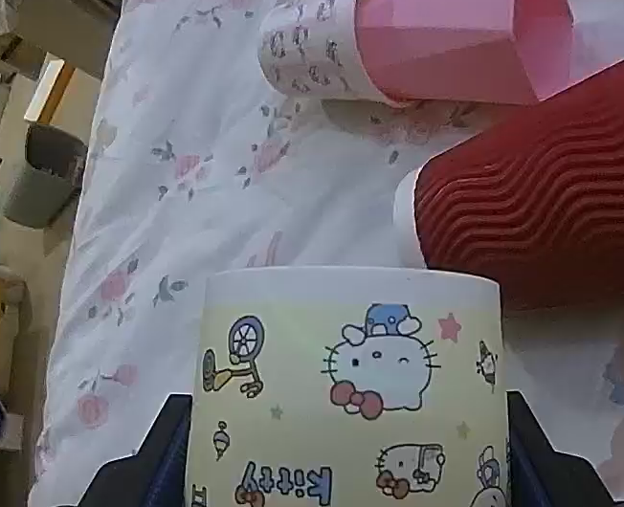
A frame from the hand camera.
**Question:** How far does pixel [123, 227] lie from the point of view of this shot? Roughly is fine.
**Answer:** 39 cm

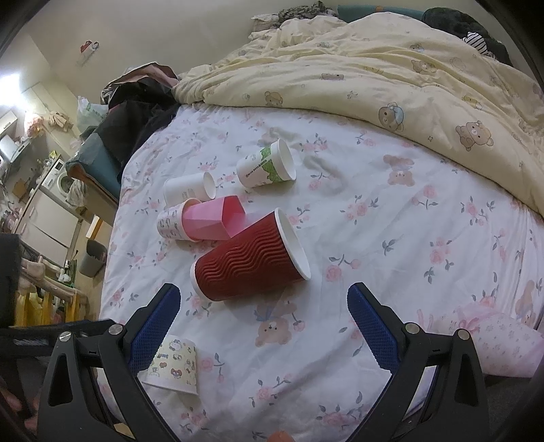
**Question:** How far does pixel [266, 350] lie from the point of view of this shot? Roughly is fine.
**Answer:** 21 cm

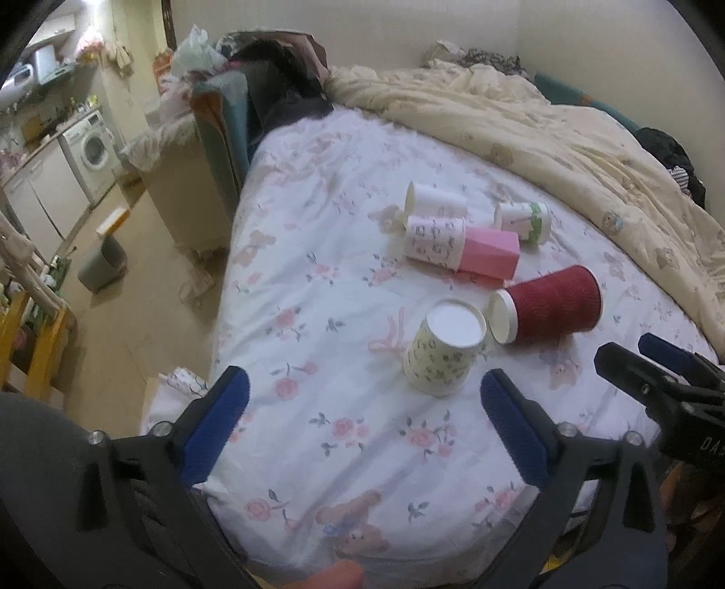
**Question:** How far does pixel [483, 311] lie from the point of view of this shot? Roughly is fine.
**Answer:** 32 cm

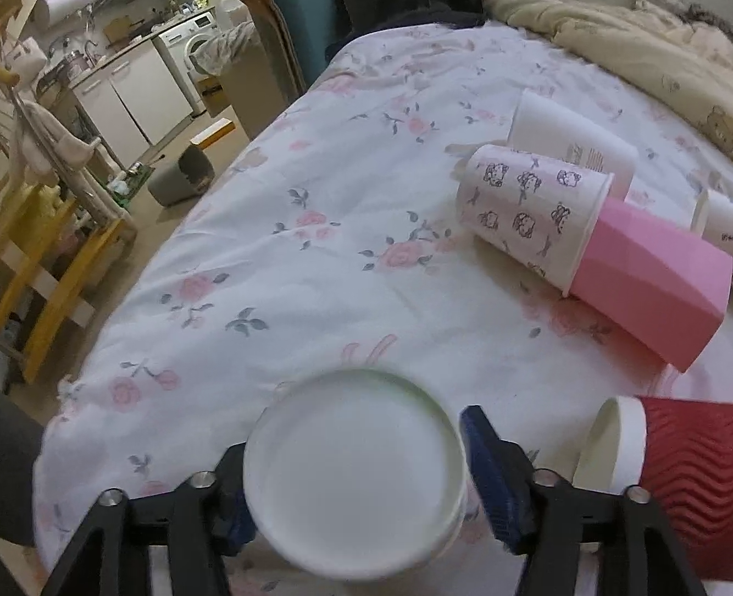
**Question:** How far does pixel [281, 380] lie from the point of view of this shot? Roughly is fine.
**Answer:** 16 cm

